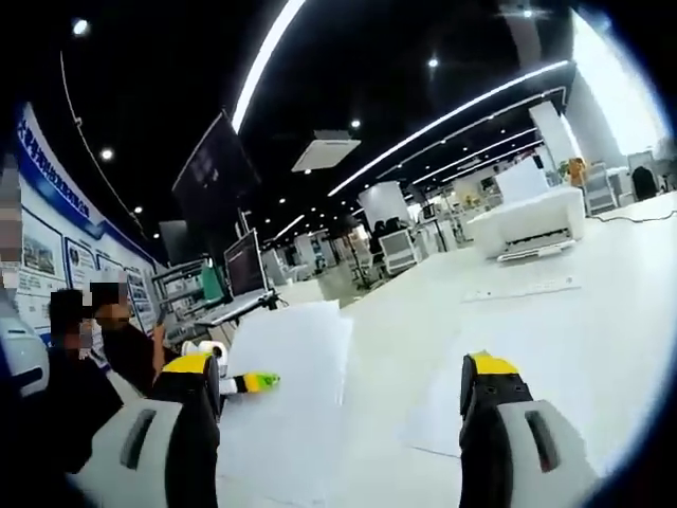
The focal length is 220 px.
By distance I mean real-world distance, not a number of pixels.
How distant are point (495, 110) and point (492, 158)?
147.5cm

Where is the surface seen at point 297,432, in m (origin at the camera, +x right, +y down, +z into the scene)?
(-0.054, 0.228, 0.220)

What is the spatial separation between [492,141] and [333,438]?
21.346ft

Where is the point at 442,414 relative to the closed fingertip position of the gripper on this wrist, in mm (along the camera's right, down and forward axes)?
(102, 116, 51)

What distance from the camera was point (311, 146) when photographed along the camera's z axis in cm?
290.3

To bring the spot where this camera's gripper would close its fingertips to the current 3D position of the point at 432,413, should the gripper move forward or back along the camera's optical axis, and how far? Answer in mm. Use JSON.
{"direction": "forward", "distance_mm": 61}

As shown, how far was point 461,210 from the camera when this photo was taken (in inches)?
182.12

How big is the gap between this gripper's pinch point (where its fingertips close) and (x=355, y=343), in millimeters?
361

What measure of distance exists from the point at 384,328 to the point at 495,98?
506.4 cm

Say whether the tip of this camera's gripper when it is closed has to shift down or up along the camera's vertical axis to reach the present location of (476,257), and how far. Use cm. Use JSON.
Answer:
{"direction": "up", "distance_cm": 5.3}

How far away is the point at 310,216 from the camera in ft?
17.103

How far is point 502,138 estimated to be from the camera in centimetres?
399.5

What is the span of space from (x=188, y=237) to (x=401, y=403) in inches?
68.02

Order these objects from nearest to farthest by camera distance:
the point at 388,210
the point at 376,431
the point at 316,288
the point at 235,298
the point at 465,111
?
the point at 376,431 → the point at 235,298 → the point at 316,288 → the point at 465,111 → the point at 388,210

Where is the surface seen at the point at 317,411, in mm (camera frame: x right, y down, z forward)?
(-26, 189, 226)

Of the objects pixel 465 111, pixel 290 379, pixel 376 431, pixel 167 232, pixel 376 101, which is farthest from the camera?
pixel 465 111

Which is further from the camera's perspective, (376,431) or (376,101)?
(376,101)

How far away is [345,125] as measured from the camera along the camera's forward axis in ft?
10.134

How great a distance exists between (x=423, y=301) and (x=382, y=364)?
27.0 cm

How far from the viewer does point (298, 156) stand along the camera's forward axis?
3204mm

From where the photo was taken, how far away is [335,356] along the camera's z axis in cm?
28.0

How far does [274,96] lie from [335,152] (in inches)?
58.79

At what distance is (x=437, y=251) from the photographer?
11.507 ft

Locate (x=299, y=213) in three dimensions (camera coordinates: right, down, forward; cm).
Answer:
(-93.0, -103.8, 517.5)

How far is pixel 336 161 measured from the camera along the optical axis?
366.6 cm

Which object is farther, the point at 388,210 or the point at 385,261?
the point at 388,210

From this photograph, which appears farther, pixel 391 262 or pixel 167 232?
pixel 391 262
